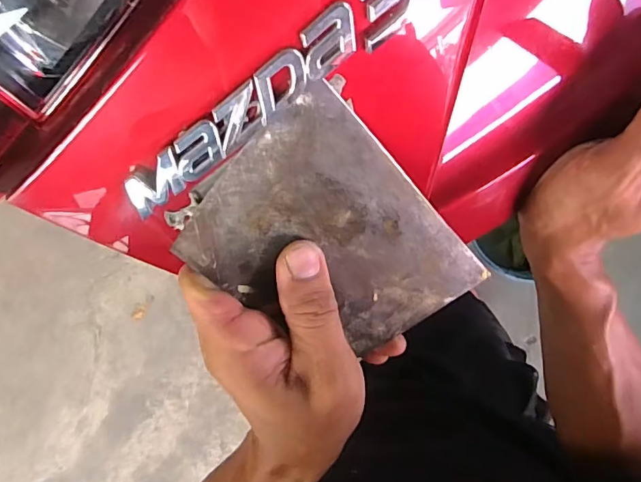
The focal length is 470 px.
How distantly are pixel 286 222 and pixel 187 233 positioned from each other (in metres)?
0.04

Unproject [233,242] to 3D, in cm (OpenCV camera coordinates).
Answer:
(-3.9, 0.0, 21.5)

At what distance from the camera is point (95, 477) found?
165.2 centimetres

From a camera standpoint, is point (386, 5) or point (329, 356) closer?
point (386, 5)

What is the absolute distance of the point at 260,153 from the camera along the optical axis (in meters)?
0.20

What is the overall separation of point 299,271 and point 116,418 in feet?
5.28

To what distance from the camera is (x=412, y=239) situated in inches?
9.40

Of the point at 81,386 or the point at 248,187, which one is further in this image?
the point at 81,386

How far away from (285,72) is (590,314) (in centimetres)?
25.2

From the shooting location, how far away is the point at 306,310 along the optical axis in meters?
0.22

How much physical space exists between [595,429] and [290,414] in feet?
0.82

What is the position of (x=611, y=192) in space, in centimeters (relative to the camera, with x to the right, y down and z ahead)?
(14.6, -2.4, 23.6)

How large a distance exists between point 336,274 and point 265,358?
0.05 metres

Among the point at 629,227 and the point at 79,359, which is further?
the point at 79,359

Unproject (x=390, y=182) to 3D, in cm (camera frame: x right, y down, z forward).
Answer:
(3.3, -2.7, 22.3)

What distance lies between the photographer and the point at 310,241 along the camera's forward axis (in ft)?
0.74

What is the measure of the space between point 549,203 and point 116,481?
1.87m

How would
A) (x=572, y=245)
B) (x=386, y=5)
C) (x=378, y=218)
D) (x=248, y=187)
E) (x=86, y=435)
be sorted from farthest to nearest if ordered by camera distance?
1. (x=86, y=435)
2. (x=572, y=245)
3. (x=378, y=218)
4. (x=248, y=187)
5. (x=386, y=5)

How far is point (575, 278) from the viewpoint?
11.65 inches

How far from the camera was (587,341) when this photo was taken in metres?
0.32

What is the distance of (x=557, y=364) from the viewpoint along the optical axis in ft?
1.12

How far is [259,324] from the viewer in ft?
0.72

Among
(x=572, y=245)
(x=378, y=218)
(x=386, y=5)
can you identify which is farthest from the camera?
(x=572, y=245)
